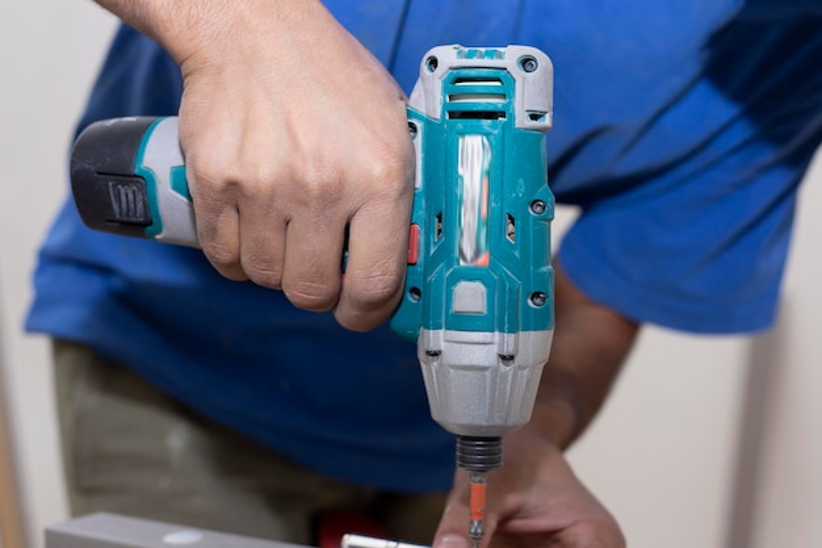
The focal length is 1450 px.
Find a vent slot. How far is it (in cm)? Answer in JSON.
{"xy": [475, 114], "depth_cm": 58.9}
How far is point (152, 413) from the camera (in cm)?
86.6
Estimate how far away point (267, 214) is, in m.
0.604
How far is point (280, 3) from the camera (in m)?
0.605
